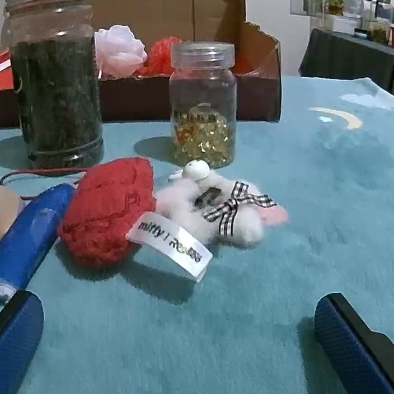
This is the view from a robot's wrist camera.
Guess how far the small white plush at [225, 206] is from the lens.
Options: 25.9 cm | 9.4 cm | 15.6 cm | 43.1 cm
15.6 cm

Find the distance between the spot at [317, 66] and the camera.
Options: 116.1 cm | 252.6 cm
116.1 cm

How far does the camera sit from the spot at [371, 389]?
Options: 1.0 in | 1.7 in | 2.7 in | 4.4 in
2.7 in

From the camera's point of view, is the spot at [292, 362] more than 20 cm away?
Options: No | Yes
No

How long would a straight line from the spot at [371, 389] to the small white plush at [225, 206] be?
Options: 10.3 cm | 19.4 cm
10.3 cm

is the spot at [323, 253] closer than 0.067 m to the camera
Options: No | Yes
No

